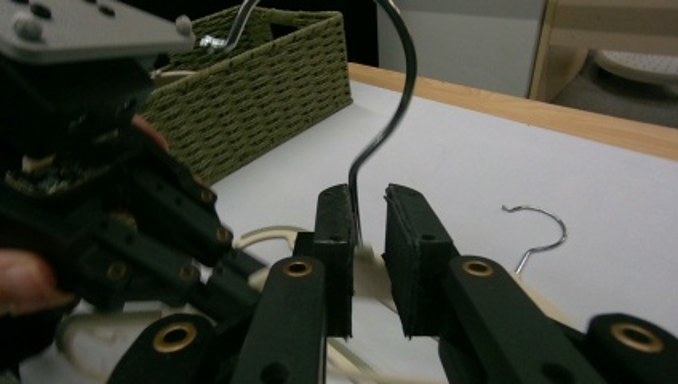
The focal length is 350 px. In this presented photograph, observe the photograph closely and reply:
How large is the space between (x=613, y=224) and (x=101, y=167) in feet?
1.11

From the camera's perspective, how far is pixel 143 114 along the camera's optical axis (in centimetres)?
32.3

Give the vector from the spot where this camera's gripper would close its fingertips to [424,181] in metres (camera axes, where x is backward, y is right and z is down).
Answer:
(-0.234, 0.078, -0.020)

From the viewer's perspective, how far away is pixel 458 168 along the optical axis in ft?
1.16

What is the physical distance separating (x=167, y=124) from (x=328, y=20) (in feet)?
0.75

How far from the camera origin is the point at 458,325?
0.07m

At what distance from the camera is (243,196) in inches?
14.74

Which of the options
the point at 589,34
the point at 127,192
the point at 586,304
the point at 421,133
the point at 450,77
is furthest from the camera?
the point at 450,77

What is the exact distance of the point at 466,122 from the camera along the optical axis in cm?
41.4

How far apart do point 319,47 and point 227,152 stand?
0.17 metres

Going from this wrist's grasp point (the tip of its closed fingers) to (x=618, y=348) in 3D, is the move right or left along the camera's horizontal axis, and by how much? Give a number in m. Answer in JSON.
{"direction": "right", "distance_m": 0.033}

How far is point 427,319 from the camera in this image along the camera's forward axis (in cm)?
8.2

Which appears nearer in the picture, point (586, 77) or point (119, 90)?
point (119, 90)

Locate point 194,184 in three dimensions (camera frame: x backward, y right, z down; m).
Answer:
(-0.163, -0.068, -0.004)

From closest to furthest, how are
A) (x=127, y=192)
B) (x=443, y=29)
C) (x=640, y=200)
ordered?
(x=127, y=192), (x=640, y=200), (x=443, y=29)

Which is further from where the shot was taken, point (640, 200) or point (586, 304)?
point (640, 200)

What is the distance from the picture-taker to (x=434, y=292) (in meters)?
0.08

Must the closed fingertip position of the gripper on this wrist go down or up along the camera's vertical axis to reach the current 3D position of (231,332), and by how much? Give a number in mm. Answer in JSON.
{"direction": "down", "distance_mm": 17}

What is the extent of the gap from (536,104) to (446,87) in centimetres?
13.2

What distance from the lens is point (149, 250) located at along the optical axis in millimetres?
130

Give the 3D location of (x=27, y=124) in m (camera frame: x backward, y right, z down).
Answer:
(-0.110, -0.099, -0.022)

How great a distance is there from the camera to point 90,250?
12.0cm

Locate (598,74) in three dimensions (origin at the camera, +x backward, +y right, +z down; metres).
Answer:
(-1.660, 1.260, -0.572)

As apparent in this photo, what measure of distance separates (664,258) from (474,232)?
0.12m

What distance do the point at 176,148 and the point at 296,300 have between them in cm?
34.0

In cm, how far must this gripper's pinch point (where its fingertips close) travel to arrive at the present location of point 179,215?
8.7

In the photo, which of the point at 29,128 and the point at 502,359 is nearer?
the point at 502,359
